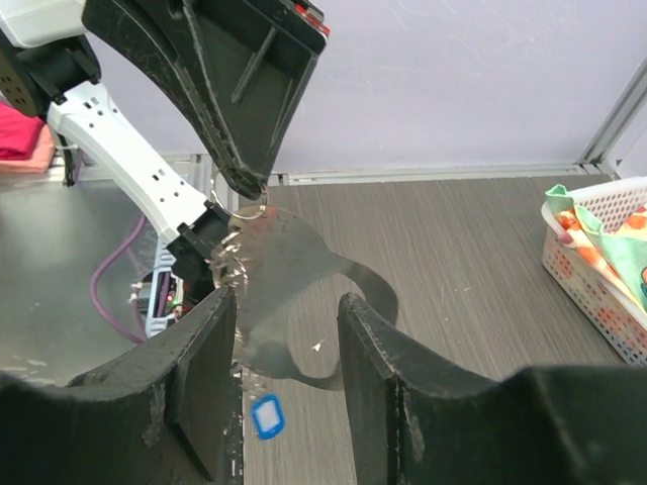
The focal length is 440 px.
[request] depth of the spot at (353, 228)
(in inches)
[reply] 28.5 in
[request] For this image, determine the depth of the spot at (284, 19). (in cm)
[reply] 19.7 cm
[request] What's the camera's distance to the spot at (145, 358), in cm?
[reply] 8.6 cm
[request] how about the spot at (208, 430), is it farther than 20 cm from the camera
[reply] No
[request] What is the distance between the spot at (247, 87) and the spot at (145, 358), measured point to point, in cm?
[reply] 13.3 cm
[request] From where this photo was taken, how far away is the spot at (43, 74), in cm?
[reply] 42.8 cm
